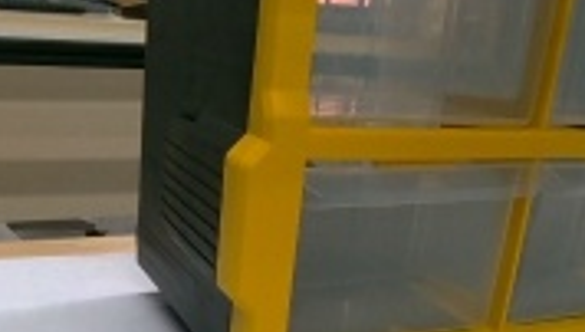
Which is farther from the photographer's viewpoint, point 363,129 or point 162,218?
point 162,218

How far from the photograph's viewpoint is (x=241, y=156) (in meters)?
0.254

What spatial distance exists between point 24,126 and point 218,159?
3.691ft

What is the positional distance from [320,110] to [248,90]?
29mm

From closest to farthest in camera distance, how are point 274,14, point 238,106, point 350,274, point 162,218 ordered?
point 274,14 < point 238,106 < point 350,274 < point 162,218

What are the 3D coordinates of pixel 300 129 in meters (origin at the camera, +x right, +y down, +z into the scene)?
(0.002, -0.012, 0.255)

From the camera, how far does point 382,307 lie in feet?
1.029

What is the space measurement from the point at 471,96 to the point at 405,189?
0.051 meters

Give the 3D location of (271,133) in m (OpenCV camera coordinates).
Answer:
(-0.008, -0.011, 0.251)

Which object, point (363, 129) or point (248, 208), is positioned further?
point (363, 129)

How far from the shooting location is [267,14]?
251 millimetres

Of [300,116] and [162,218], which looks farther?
[162,218]

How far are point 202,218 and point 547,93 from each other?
154 millimetres

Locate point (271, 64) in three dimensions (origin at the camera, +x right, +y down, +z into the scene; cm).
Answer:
(-0.8, -3.4, 25.1)

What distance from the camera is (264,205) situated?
0.836 feet

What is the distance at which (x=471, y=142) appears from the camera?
0.302m

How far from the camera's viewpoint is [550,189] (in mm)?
324

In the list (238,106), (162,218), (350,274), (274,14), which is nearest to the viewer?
(274,14)

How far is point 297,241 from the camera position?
0.940 ft

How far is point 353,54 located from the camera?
27.8 cm

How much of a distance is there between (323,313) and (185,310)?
69mm

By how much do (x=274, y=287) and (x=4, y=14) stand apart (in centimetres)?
129.9

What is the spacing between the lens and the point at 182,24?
32.5 centimetres
